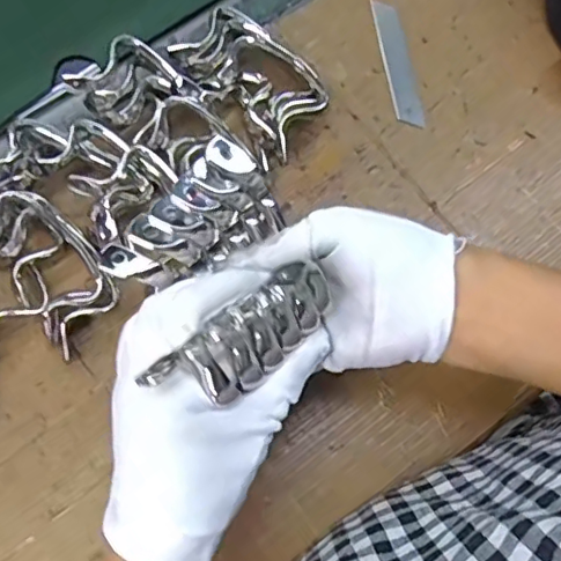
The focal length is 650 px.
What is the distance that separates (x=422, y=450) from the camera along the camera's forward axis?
402 millimetres

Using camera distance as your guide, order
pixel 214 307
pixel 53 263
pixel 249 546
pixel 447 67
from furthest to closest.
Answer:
1. pixel 447 67
2. pixel 53 263
3. pixel 249 546
4. pixel 214 307

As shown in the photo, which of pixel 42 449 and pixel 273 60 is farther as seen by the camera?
pixel 273 60

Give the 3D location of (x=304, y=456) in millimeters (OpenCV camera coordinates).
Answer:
(15, 106, 395)

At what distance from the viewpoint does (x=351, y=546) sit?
296mm

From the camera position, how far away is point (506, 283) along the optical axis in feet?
1.035

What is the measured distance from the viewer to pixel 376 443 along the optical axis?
40.1cm

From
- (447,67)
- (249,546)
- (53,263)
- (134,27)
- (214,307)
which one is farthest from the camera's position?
(134,27)

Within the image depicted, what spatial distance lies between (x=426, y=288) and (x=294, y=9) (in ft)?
0.890

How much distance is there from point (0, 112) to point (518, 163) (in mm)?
400

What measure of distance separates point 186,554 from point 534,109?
366 mm

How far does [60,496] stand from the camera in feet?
1.279

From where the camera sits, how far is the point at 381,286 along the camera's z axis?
30.8 cm

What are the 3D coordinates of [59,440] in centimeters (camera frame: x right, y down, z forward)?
(-13.3, 9.6, 39.6)

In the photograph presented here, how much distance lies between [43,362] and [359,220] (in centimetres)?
22.2

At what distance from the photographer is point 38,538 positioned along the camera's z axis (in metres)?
0.383

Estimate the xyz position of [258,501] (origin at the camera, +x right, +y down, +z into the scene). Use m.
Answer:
(-0.013, 0.130, 0.386)

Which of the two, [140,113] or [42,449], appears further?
[140,113]

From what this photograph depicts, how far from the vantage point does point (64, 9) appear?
52.7 cm

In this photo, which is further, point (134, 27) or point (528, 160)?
point (134, 27)

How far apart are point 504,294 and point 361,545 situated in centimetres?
13.6

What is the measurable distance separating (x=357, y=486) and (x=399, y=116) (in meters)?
0.250

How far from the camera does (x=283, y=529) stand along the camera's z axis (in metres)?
0.389
